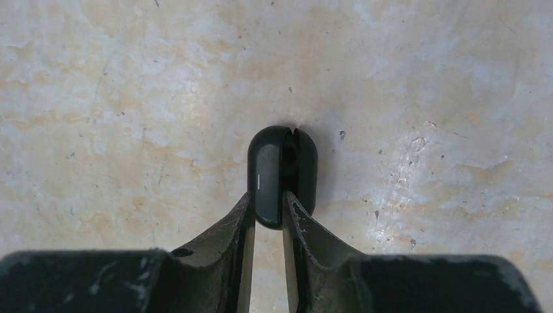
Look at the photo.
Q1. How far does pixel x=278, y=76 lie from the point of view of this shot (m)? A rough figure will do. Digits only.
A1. 0.18

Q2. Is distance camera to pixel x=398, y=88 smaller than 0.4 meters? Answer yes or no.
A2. Yes.

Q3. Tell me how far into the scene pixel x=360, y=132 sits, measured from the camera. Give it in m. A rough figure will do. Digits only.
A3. 0.18

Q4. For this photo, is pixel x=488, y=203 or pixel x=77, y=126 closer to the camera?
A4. pixel x=488, y=203

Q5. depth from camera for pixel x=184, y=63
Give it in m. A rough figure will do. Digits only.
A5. 0.20

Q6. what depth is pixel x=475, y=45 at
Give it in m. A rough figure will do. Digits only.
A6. 0.16

